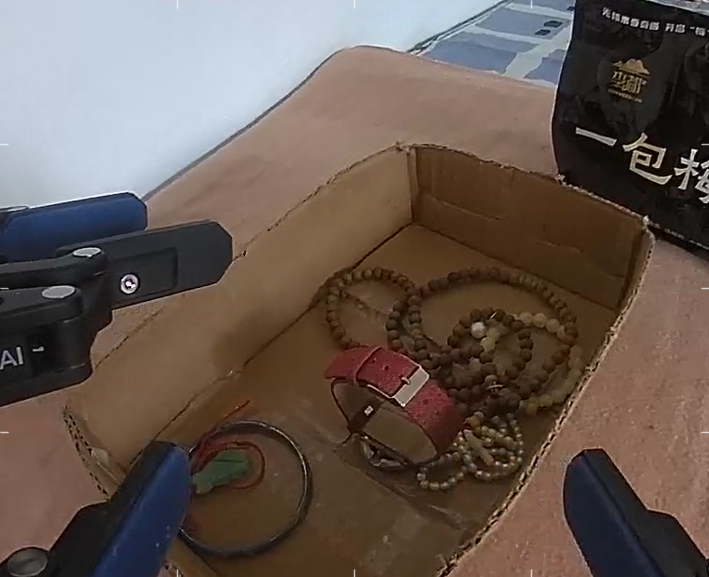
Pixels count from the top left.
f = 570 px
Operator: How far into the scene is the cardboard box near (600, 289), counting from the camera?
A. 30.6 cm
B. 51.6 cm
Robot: A. 30.6 cm
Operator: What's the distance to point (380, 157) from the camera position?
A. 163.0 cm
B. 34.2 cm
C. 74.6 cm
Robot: B. 34.2 cm
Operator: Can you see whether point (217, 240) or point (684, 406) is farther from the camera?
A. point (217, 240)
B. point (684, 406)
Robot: B. point (684, 406)
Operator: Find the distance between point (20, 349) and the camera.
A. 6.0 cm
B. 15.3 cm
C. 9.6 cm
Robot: C. 9.6 cm
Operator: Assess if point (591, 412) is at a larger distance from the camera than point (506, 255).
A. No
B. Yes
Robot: A. No
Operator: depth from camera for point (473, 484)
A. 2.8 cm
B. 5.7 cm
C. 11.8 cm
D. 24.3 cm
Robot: D. 24.3 cm
